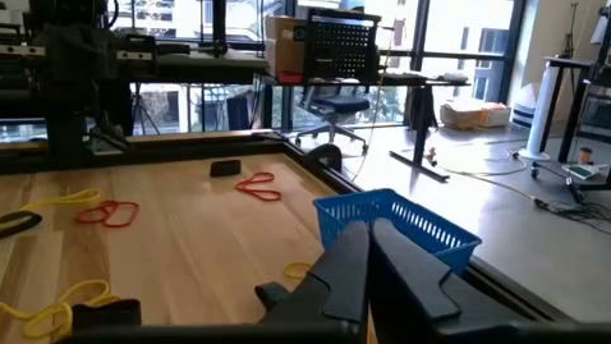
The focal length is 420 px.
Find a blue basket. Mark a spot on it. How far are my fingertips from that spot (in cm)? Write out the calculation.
Where the fingertips would meet: at (372, 238), depth ≈ 10.9 cm
Blue basket: at (433, 228), depth ≈ 45.3 cm
Ahead = object depth - fingertip depth = 45.3 - 10.9 = 34.4 cm
Right of the fingertips ≈ 10.1 cm
Down from the fingertips ≈ 4.8 cm
Distance = √(ahead² + right² + down²) = √(34.4² + 10.1² + 4.8²) = 36.2 cm
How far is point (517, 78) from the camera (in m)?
4.520
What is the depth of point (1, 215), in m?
0.495
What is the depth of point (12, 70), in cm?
46.6
